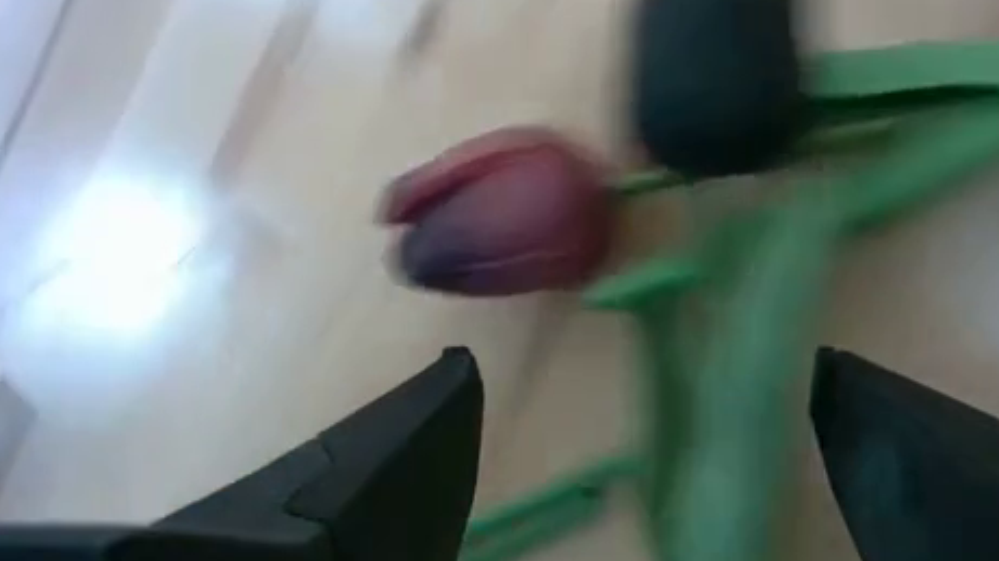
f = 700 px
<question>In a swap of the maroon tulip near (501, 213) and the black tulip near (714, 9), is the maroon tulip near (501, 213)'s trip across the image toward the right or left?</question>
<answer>right</answer>
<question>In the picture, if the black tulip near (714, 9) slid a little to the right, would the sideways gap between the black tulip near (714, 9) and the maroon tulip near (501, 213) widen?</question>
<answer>yes</answer>
